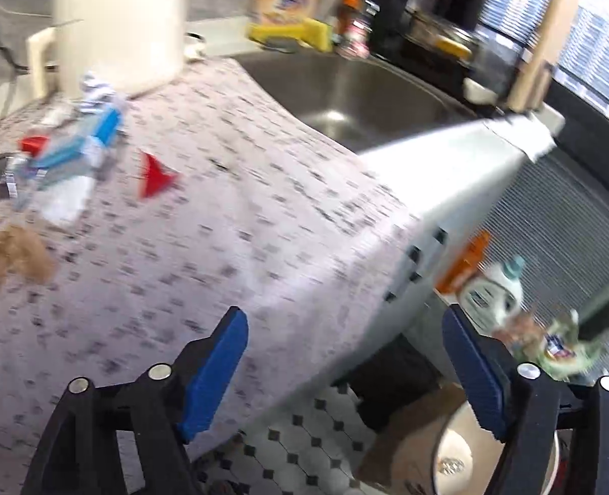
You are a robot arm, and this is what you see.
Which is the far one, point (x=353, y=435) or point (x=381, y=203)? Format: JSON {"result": "point (x=353, y=435)"}
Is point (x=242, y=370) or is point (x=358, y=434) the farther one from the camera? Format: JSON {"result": "point (x=358, y=434)"}
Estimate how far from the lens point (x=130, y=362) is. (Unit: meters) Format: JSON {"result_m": 0.159}
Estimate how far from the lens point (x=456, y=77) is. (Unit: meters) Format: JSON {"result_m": 0.471}
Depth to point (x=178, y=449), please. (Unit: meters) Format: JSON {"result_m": 0.052}
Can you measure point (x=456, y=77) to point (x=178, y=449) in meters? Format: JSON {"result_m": 0.634}
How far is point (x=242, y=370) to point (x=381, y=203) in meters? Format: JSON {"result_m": 0.187}
